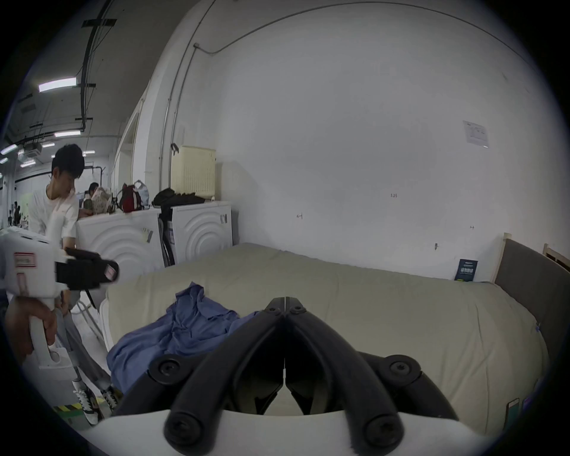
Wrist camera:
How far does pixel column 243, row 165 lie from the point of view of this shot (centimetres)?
144.7
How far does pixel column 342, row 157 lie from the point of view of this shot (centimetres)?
101.8
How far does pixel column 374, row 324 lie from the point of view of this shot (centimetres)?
46.9
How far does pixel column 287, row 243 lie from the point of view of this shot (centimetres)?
133.0
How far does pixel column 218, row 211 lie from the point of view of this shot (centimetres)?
128.5
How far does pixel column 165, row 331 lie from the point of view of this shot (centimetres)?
37.6
